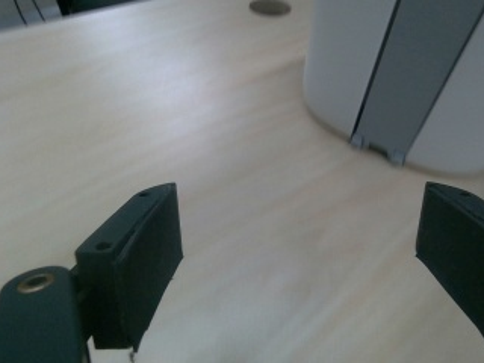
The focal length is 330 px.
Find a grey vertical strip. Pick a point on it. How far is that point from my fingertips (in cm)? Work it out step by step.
Where the fingertips would meet: at (294, 203), depth ≈ 11.4 cm
Grey vertical strip: at (434, 24), depth ≈ 16.9 cm
Ahead = object depth − fingertip depth = 16.9 − 11.4 = 5.5 cm
Right of the fingertips ≈ 7.8 cm
Down from the fingertips ≈ -8.9 cm
Straight-line distance = √(ahead² + right² + down²) = √(5.5² + 7.8² + (-8.9)²) = 13.0 cm
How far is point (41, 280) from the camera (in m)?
0.063
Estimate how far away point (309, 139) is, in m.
0.245
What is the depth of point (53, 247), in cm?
18.0
